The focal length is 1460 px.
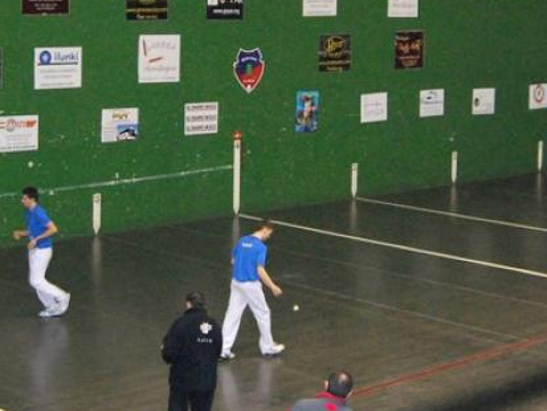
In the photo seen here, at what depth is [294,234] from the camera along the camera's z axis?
2143cm

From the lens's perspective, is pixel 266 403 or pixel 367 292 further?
pixel 367 292

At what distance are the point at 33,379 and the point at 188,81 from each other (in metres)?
9.28

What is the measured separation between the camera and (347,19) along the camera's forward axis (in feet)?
79.9

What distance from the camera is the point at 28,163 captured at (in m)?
20.2

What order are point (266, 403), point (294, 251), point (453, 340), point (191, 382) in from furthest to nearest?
1. point (294, 251)
2. point (453, 340)
3. point (266, 403)
4. point (191, 382)

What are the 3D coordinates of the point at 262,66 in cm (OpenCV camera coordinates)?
(-17, -221, 2319)

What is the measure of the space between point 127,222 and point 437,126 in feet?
23.8

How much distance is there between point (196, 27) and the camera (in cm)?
2212

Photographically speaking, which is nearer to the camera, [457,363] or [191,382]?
[191,382]

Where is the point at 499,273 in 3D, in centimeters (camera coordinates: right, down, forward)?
(289, 87, 1879)

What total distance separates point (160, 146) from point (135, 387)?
888 centimetres

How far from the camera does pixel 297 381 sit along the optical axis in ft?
45.0

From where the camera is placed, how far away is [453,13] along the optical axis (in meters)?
26.3

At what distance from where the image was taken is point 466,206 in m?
24.4

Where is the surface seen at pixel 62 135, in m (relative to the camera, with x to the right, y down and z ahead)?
(-2.99, -0.99, 20.56)

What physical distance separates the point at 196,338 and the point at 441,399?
11.4 feet

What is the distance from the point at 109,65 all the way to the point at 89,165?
1472 millimetres

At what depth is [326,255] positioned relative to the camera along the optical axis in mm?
19844

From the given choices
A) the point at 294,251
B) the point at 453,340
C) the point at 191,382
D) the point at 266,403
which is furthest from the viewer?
the point at 294,251

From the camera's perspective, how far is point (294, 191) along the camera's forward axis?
24.1m

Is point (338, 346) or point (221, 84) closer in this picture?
point (338, 346)

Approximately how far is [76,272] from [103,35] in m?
4.05
